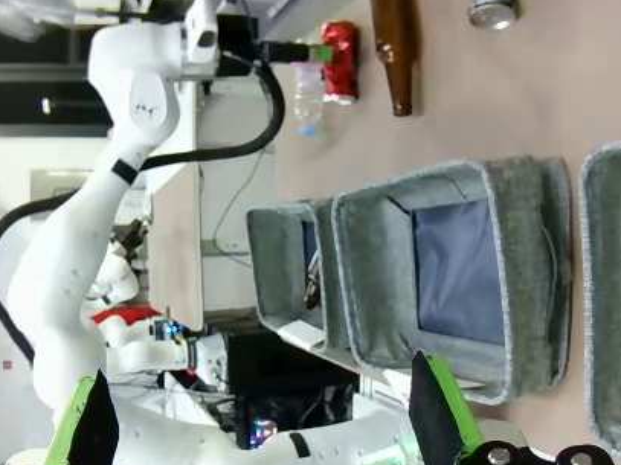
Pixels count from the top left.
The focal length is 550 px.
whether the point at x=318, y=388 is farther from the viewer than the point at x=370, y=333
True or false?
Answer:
True.
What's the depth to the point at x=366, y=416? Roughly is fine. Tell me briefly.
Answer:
Its depth is about 102 centimetres.
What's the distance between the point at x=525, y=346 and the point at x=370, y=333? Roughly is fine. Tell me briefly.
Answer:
Straight line: 27 centimetres.
